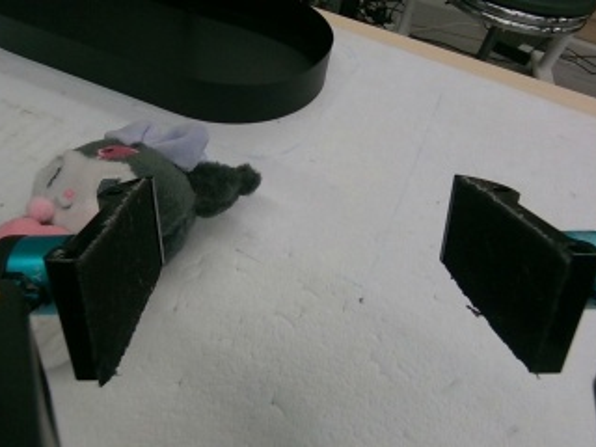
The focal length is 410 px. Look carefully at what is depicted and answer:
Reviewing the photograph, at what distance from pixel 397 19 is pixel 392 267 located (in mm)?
1884

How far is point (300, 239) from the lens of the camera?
21.3 centimetres

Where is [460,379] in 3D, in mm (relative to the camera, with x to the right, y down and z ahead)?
(70, 67, 178)

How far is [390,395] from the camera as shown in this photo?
6.64 inches

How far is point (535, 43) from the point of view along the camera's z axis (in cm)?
177.8

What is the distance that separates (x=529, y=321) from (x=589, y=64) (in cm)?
224.1

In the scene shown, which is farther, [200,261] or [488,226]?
[200,261]

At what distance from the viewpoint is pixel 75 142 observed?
0.767 ft

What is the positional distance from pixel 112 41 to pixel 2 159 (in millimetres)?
144

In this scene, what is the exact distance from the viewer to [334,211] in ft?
0.75

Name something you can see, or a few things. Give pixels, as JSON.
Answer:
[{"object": "toy", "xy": [155, 176]}]

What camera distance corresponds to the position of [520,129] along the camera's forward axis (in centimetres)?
31.0

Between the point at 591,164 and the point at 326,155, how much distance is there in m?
0.19

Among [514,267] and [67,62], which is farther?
[67,62]

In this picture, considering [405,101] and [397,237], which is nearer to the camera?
[397,237]

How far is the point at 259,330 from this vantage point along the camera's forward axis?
177 millimetres

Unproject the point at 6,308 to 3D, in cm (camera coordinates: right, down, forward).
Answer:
(-4.6, 1.3, 5.9)

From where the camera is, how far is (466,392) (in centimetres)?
17.5
